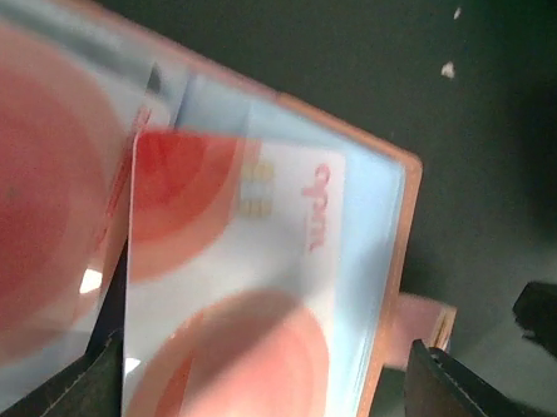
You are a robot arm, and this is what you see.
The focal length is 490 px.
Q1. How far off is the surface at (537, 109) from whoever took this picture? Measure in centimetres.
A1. 19.2cm

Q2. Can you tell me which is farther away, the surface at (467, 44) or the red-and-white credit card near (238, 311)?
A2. the surface at (467, 44)

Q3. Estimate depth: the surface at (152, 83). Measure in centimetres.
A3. 9.2cm

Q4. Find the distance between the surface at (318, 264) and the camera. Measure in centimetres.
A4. 12.1cm

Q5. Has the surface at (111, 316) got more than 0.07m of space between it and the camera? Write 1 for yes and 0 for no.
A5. 1

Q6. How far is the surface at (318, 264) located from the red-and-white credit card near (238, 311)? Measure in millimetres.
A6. 25mm

